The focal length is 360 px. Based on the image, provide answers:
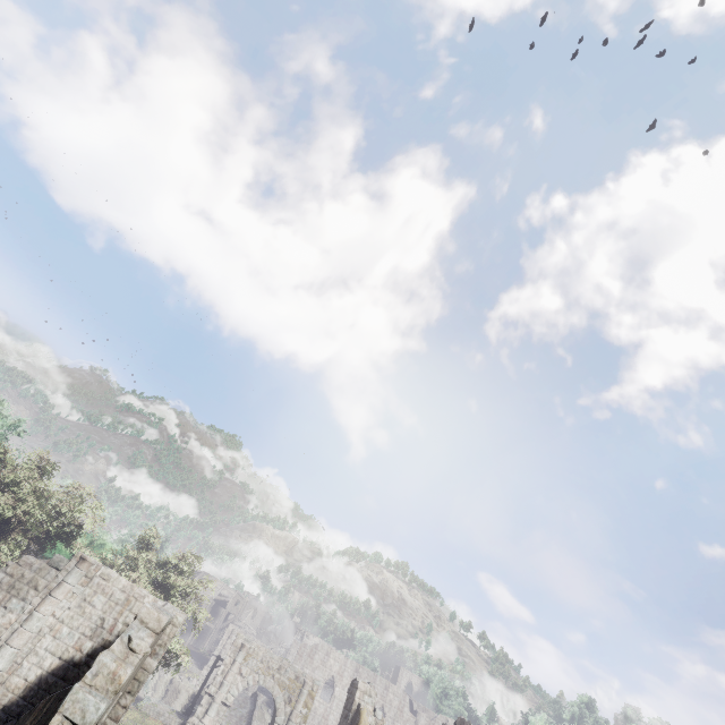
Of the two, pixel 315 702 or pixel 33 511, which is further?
pixel 315 702

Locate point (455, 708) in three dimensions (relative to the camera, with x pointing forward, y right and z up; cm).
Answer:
(6850, 1766, -6540)

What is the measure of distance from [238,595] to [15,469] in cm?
5767

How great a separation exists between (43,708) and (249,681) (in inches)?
950

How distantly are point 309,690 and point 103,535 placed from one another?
19.9m

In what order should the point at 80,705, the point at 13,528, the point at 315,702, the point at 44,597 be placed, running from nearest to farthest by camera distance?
the point at 80,705, the point at 44,597, the point at 13,528, the point at 315,702

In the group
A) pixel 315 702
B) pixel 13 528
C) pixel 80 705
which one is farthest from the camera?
pixel 315 702

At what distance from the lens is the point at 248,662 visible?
28297mm

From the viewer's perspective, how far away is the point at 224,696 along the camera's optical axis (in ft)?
88.2

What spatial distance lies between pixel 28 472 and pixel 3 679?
11.3m

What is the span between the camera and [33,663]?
14984mm

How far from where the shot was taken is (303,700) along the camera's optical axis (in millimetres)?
27656

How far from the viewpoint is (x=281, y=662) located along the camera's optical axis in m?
29.0

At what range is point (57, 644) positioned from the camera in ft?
50.9

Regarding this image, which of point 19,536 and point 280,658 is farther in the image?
point 280,658

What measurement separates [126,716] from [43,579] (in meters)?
13.8

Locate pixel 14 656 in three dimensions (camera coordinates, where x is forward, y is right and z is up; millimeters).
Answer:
(14672, -14099, -11898)

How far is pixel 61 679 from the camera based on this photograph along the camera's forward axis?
15.0 meters

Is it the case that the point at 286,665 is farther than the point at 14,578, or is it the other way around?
the point at 286,665

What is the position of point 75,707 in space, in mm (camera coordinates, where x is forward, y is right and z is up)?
(6891, -5459, -6557)

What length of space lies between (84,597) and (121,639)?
1141 centimetres

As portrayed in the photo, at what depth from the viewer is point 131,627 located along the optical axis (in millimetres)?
9125

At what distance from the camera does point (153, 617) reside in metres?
9.59
